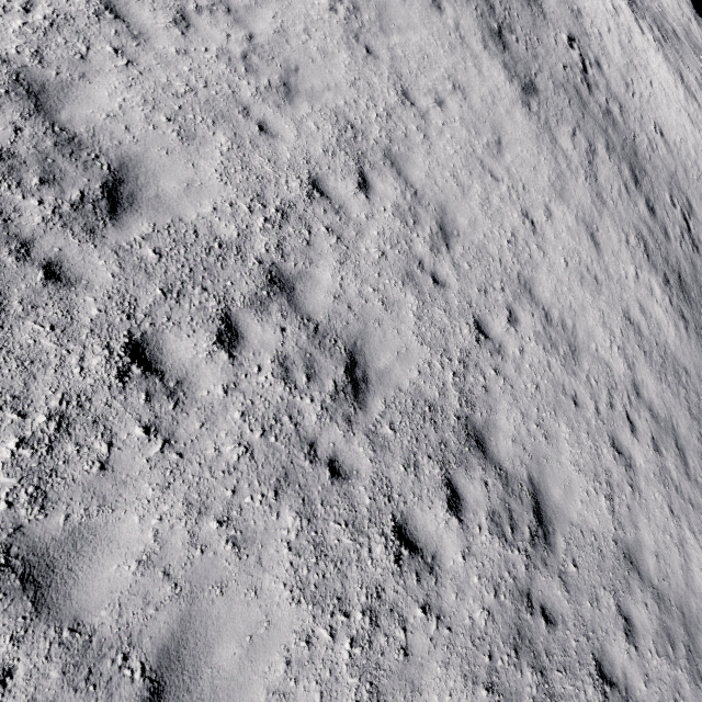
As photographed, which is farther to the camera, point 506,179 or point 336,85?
point 506,179

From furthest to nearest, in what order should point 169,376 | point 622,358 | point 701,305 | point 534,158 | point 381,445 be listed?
point 701,305 → point 534,158 → point 622,358 → point 381,445 → point 169,376

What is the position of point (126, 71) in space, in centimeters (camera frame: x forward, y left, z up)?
(535, 342, 426)

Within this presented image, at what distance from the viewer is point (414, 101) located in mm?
8367

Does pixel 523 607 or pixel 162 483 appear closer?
pixel 162 483

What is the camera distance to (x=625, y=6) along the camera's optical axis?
20656mm

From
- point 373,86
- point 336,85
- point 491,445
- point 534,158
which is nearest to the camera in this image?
point 491,445

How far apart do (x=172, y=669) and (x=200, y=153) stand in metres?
6.49

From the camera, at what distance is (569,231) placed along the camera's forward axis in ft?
32.0

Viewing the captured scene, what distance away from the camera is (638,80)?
56.3ft

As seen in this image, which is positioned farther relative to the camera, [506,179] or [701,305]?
[701,305]

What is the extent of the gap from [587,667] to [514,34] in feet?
56.2

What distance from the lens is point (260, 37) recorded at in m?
6.84

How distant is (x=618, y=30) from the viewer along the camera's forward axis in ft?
59.8

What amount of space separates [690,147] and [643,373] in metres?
16.8

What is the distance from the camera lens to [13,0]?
16.3ft

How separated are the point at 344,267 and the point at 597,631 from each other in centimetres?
728

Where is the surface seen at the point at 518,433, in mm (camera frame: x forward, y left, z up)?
(6500, -3098, -1534)

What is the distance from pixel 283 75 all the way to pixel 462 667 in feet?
33.0

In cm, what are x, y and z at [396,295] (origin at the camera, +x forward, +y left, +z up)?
(628, -81, 99)

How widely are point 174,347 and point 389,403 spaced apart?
3.13 metres

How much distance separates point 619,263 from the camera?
10539 millimetres

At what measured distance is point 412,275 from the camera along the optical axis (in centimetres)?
662
